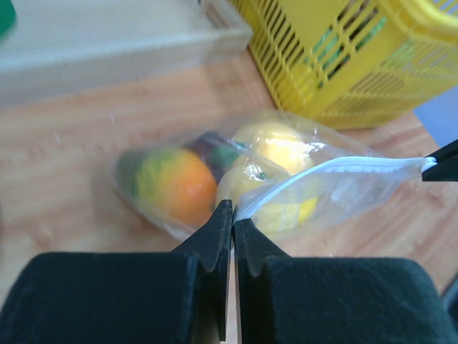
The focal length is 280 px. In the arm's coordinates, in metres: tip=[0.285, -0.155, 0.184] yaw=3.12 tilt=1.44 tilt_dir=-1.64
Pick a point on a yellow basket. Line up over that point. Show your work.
Yellow basket: pixel (344, 64)
Where the gripper would land: (167, 274)
Gap right in the image: about 0.146 m
Gap up in the image: about 0.228 m
Image right, in the arm's axes = (cos(yaw), sin(yaw)) = (cos(3.12), sin(3.12)) = (-1.000, 0.022)
Image up, in the arm's axes = (-sin(yaw), cos(yaw)) = (-0.022, -1.000)
Move = gap right * image right + gap up * image up = 0.146 * (-1.000, 0.022) + 0.228 * (-0.022, -1.000) = (-0.151, -0.225) m
New position = tip + move = (0.285, -0.155) + (-0.151, -0.225) = (0.134, -0.380) m
Distance to move = sqrt((-0.151)^2 + (-0.225)^2) = 0.271 m
Lined up already (within 0.02 m)? 0.271 >= 0.02, so no
